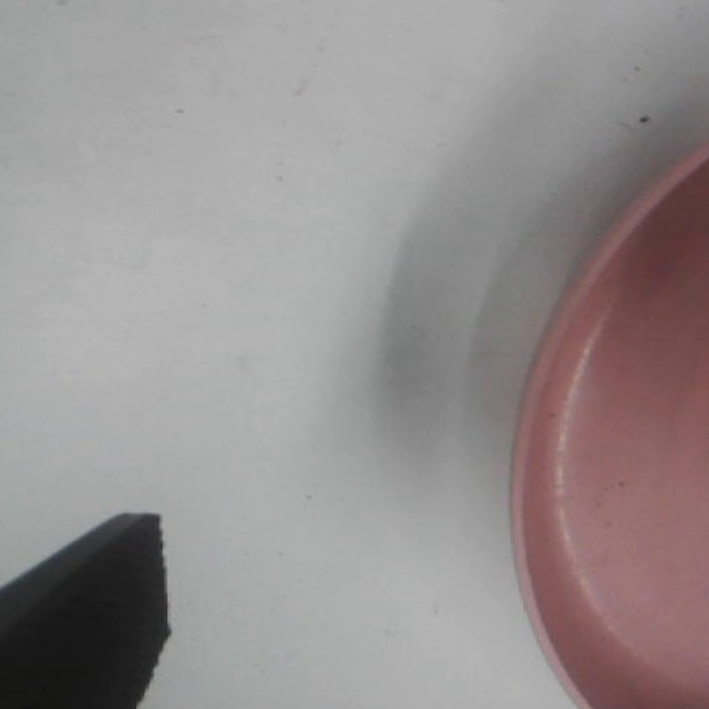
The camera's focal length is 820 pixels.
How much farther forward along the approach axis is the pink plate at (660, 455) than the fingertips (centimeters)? Around 11.3 centimeters forward.
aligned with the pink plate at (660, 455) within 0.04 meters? no
